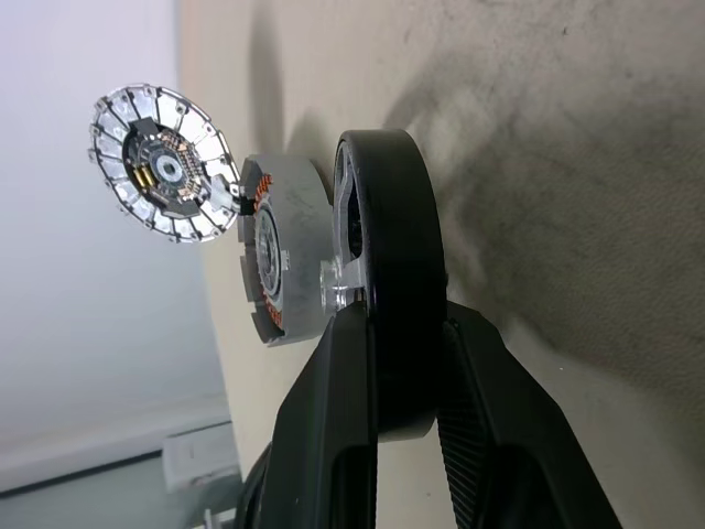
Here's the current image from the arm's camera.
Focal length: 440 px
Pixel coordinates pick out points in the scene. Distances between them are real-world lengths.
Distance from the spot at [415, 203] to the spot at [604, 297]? 1.6 inches
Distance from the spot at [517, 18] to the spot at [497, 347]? 2.7 inches
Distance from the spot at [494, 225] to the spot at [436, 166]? 1.1 inches
